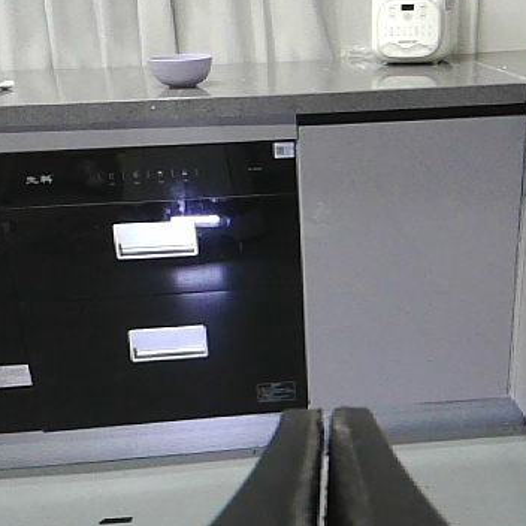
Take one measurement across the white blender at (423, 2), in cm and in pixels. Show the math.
True span ≈ 19.3 cm
Endpoints: (372, 2), (456, 2)
Span in the image = 456 - 372 = 84 px
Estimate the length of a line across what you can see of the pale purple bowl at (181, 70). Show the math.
True span ≈ 11.5 cm
Endpoints: (150, 70), (208, 70)
Span in the image = 208 - 150 = 58 px
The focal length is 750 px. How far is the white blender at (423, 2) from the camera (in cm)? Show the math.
Distance = focal length × true span / span in the image = 750 × 19.3 / 84 = 172.3 cm
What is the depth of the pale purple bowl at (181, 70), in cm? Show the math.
Distance = focal length × true span / span in the image = 750 × 11.5 / 58 = 148.7 cm
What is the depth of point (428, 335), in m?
1.646
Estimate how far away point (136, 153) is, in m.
1.441
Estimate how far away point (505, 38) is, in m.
2.014
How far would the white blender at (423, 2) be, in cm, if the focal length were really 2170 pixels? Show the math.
Distance = focal length × true span / span in the image = 2170 × 19.3 / 84 = 498.6 cm
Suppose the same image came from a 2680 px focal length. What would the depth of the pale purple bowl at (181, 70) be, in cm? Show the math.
Distance = focal length × true span / span in the image = 2680 × 11.5 / 58 = 531.4 cm
